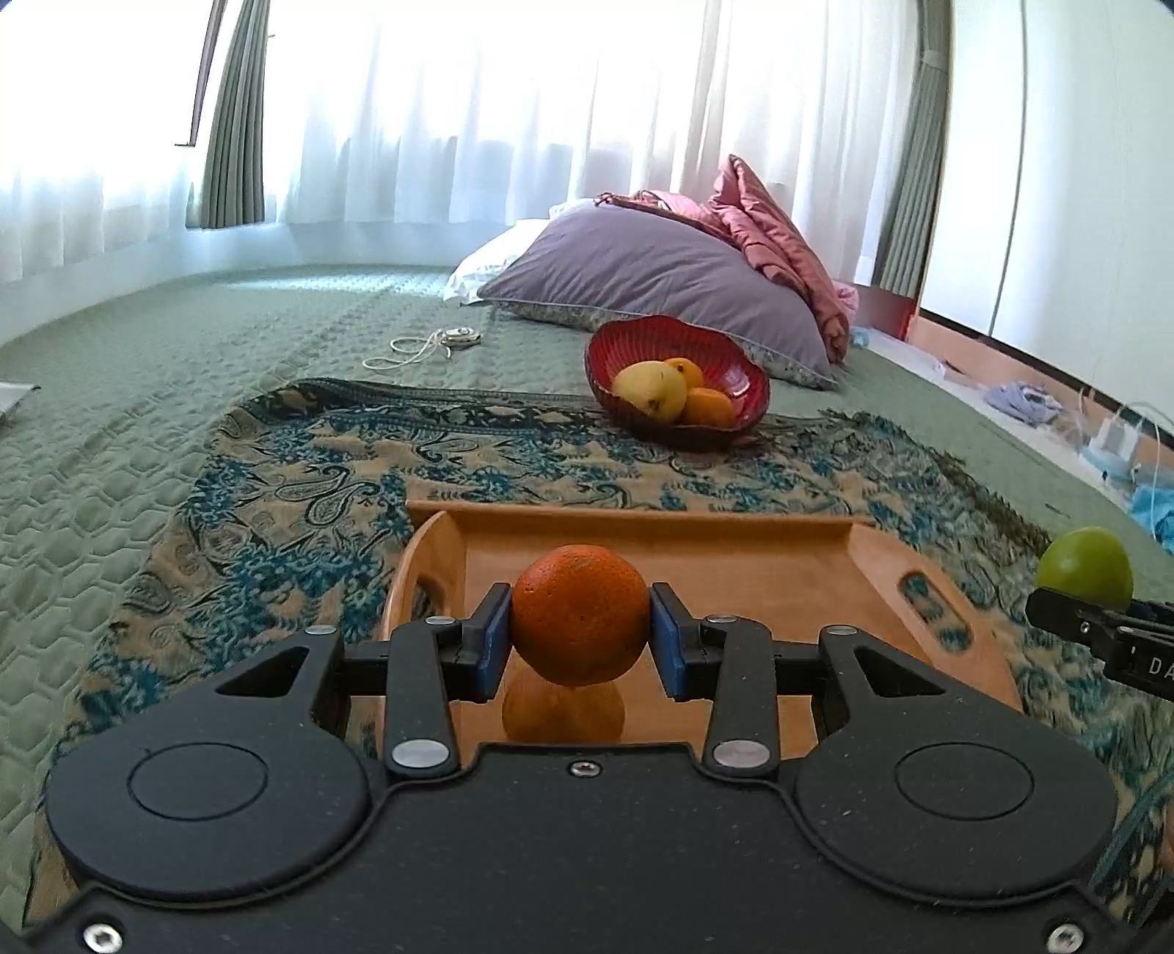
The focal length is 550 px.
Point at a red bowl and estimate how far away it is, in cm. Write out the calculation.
Pixel: (679, 390)
Edge pixels: (585, 353), (764, 412)
Span in the image = √((764 − 585)² + (412 − 353)²) = 188 px
Real span ≈ 21.4 cm
Depth = focal length × real span ÷ span in the image = 550 × 21.4 ÷ 188 = 62.6 cm
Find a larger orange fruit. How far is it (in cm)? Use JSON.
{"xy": [580, 616], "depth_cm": 12.6}
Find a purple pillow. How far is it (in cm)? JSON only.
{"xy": [661, 279], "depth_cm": 96.2}
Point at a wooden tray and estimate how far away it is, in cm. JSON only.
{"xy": [771, 566], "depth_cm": 38.0}
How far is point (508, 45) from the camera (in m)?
1.257
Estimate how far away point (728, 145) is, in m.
1.462
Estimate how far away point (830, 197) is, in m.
1.533
